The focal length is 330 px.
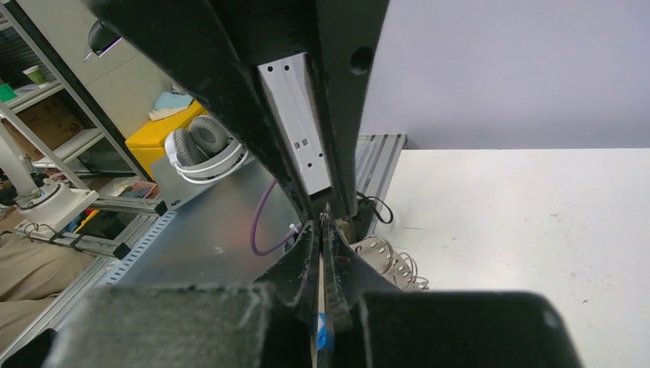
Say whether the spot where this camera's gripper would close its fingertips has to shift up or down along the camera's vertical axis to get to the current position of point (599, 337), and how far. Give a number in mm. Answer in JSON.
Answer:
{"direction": "down", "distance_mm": 141}

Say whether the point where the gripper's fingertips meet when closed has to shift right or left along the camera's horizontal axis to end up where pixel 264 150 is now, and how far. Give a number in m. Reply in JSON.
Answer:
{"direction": "left", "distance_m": 0.020}

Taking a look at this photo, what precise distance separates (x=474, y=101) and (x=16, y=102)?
2597 mm

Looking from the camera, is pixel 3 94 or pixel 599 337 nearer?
pixel 599 337

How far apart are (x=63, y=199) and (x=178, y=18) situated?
0.981 m

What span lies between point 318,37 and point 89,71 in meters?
2.706

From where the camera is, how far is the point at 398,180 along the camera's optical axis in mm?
621

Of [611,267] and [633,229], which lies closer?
[611,267]

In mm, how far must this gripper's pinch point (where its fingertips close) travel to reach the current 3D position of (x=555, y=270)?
398

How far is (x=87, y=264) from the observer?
0.719 m

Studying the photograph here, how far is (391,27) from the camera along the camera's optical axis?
58.9cm

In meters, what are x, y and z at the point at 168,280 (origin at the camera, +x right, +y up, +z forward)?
(-0.285, -0.170, 0.595)

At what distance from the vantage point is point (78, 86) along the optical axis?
7.137 ft

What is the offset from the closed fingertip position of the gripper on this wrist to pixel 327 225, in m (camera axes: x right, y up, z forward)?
(0.002, 0.002, -0.015)

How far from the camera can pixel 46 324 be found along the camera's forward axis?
23.54 inches

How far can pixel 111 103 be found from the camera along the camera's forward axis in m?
2.316

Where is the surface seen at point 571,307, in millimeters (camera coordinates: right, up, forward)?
(280, -138, 373)

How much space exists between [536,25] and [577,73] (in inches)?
4.18

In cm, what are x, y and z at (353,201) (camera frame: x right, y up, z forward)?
(1.2, -0.6, 14.5)

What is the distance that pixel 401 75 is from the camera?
0.643 m

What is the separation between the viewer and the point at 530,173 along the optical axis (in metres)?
0.541

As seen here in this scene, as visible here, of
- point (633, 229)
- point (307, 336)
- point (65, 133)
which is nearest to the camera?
point (307, 336)

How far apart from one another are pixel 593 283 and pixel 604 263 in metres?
0.034

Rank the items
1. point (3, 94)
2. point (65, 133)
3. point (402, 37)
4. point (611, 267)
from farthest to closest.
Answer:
point (65, 133) > point (3, 94) > point (402, 37) > point (611, 267)

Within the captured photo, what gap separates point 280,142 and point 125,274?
67.3 centimetres

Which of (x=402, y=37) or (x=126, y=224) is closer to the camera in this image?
(x=402, y=37)

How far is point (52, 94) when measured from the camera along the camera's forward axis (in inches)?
90.39
